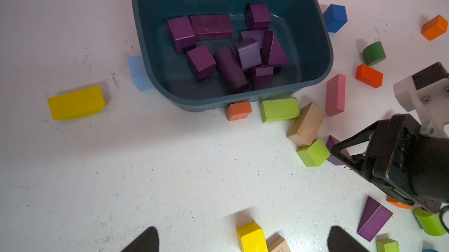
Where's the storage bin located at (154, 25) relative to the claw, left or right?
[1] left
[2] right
1
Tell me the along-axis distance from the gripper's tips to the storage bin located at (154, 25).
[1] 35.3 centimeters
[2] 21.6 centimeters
2
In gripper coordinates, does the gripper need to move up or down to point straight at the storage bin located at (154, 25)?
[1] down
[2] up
2
